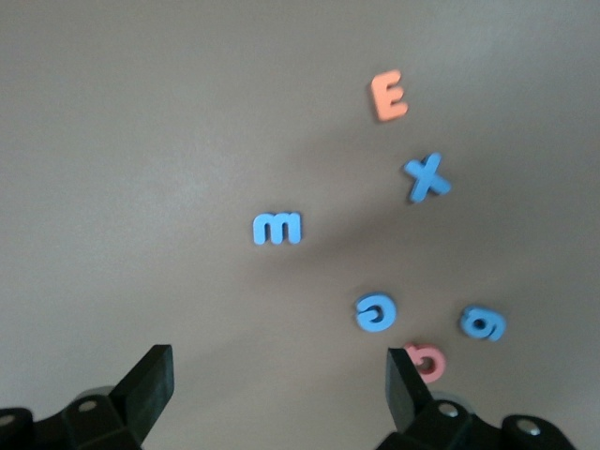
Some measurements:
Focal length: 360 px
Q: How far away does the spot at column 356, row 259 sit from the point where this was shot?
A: The estimated depth of the spot at column 356, row 259 from the camera is 29.6 cm.
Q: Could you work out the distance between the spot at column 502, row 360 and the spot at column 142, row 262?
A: A straight line from the spot at column 502, row 360 to the spot at column 142, row 262 would be 31.8 cm long.
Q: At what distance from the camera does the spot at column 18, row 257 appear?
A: Along the camera's viewing axis, the spot at column 18, row 257 is 29.6 cm out.
